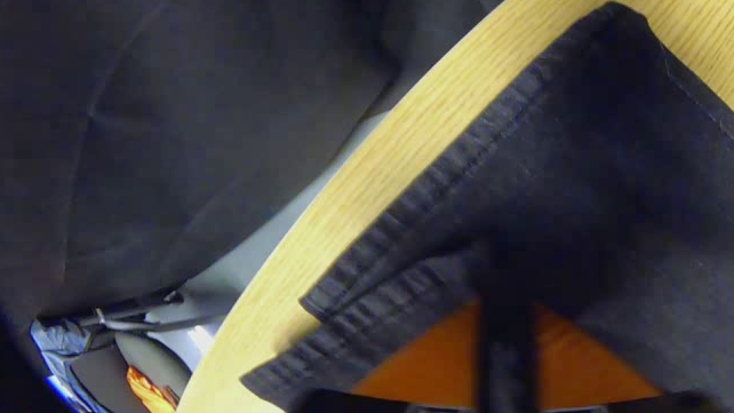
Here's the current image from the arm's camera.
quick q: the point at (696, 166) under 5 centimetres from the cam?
No

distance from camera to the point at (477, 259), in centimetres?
The depth is 15 centimetres.

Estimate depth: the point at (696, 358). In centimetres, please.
Roughly 11 centimetres from the viewpoint.

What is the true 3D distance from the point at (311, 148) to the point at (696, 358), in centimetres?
Close to 82 centimetres.

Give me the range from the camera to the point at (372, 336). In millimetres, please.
I'd estimate 168 millimetres.

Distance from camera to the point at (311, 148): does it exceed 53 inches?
No

